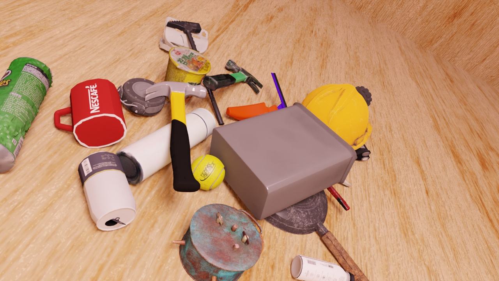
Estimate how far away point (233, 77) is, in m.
0.893
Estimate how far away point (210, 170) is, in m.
0.638
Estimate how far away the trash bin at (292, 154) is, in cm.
71.4
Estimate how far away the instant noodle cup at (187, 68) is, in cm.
82.2
